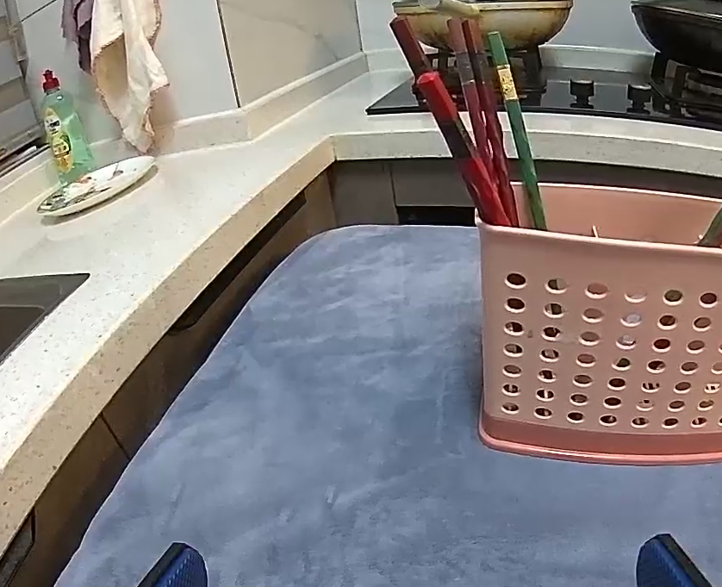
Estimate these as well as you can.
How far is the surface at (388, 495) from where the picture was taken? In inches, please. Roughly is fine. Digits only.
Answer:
11
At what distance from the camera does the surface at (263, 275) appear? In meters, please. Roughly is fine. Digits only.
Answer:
0.60
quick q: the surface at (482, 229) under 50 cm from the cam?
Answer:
yes
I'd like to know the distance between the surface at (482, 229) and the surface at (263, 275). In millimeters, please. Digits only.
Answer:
394
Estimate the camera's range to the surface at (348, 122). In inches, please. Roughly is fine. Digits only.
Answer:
31
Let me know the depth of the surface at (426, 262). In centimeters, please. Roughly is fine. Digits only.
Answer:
50
